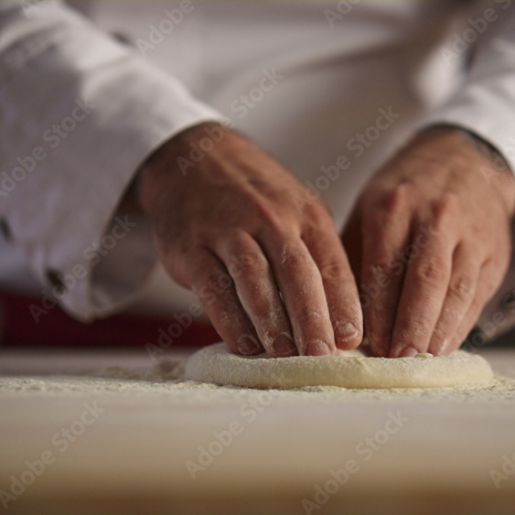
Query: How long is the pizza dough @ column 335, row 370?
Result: It comes to about 20 centimeters.
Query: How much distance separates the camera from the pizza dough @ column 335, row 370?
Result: The camera is 74 centimeters from the pizza dough @ column 335, row 370.
